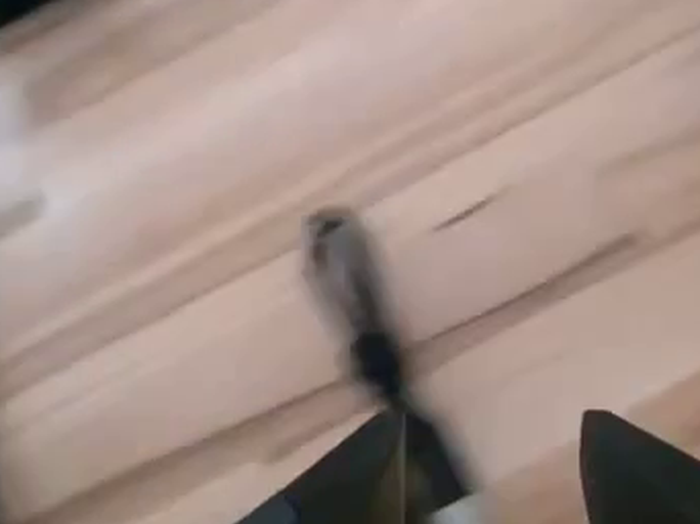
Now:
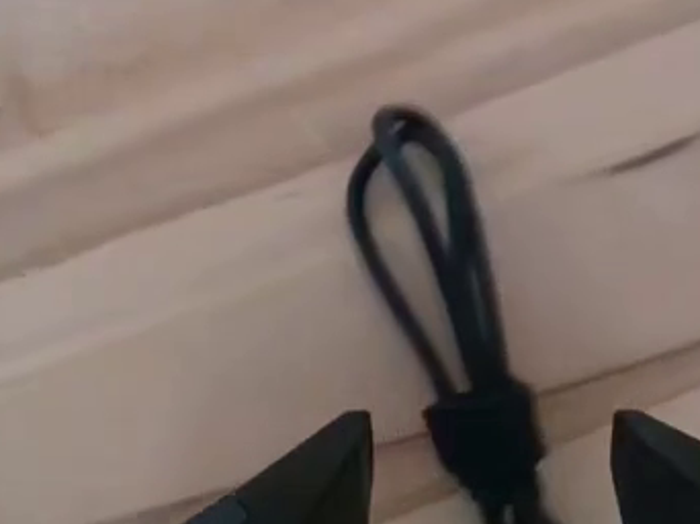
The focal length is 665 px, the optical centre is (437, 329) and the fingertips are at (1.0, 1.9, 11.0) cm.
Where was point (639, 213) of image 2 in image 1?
[463, 245]
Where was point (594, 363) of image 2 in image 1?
[448, 322]
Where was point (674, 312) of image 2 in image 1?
[488, 290]
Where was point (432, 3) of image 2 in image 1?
[354, 157]
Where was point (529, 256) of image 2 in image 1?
[407, 273]
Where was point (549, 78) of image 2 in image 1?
[412, 183]
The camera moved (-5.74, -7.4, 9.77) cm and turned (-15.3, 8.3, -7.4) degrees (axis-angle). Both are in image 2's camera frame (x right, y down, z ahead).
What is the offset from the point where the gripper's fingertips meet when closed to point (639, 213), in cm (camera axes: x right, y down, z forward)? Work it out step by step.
Same point in image 1: (463, 245)
Lens distortion: small
Without the rotation = (463, 245) rotated by (15.3, -8.3, 7.4) degrees = (388, 51)
Parallax in x = 388 - 639 = -251 px
Pixels from centre = 388 - 437 = -49 px
Depth = (focal length * move right - pixels from centre * move ahead) / parallax = (665 * (-5.74) - (-49) * 9.77) / (-251) = (-3817.1 - (-478.73)) / (-251) = -3338.37 / (-251) = 13.3 cm
Right of the camera = (x - centre x) * depth / focal length = (639 - 437) * 13.3 / 665 = 4.0 cm
Down from the camera = (y - centre y) * depth / focal length = (213 - 329) * 13.3 / 665 = -2.3 cm
Offset = (right, down, depth) - fingertips = (4.0, -2.3, 13.3) - (1.0, 1.9, 11.0) = (3.0, -4.2, 2.3) cm
Would the fingertips close on that exact spot? no
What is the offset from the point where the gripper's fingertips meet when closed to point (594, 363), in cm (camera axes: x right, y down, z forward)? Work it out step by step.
Same point in image 1: (448, 322)
Lens distortion: small
Without the rotation = (448, 322) rotated by (15.3, -8.3, 7.4) degrees = (362, 134)
Parallax in x = 362 - 594 = -232 px
Pixels from centre = 362 - 437 = -75 px
Depth = (focal length * move right - pixels from centre * move ahead) / parallax = (665 * (-5.74) - (-75) * 9.77) / (-232) = (-3817.1 - (-732.75)) / (-232) = -3084.35 / (-232) = 13.3 cm
Right of the camera = (x - centre x) * depth / focal length = (594 - 437) * 13.3 / 665 = 3.1 cm
Down from the camera = (y - centre y) * depth / focal length = (363 - 329) * 13.3 / 665 = 0.7 cm
Offset = (right, down, depth) - fingertips = (3.1, 0.7, 13.3) - (1.0, 1.9, 11.0) = (2.1, -1.2, 2.3) cm
Would the fingertips close on that exact spot? no
